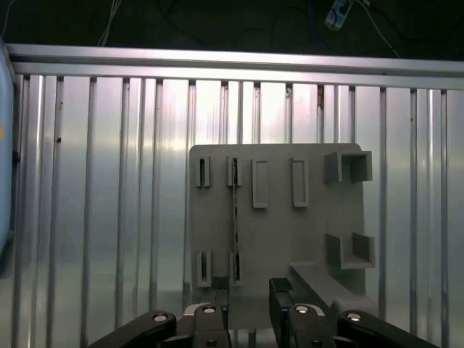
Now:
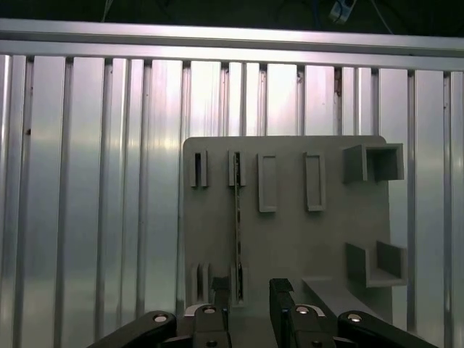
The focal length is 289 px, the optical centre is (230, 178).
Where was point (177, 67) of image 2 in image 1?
[184, 85]
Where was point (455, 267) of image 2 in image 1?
[419, 254]
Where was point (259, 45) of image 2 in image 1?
[254, 66]
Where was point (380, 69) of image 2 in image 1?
[357, 87]
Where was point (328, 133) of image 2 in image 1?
[312, 140]
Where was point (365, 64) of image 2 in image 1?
[343, 82]
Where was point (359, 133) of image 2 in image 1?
[339, 140]
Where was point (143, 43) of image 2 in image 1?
[155, 65]
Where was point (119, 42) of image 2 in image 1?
[135, 63]
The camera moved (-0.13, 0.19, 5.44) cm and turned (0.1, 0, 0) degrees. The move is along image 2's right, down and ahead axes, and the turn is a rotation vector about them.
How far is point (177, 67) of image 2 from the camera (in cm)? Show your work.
Match in image 1: (184, 85)
Lens distortion: small
With the camera's turn undone = (184, 85) rotated by (-0.1, 0, 0) degrees = (184, 86)
Shift in y = 86 - 67 = 19 px
Pixels from centre = 86 - 178 = -92 px
Depth = (focal length * move down - pixels from centre * move ahead) / shift = (289 * 0.19 - (-92) * 5.44) / 19 = (54.91 - (-500.48)) / 19 = 555.39 / 19 = 29.2 cm
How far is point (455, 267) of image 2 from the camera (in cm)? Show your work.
Match in image 1: (419, 254)
Lens distortion: small
With the camera's turn undone = (419, 254) rotated by (-0.1, 0, 0) degrees = (419, 255)
Shift in x = 419 - 455 = -36 px
Pixels from centre = 419 - 230 = 189 px
Depth = (focal length * move right - pixels from centre * move ahead) / shift = (289 * (-0.13) - 189 * 5.44) / (-36) = (-37.57 - 1028.16) / (-36) = -1065.73 / (-36) = 29.6 cm
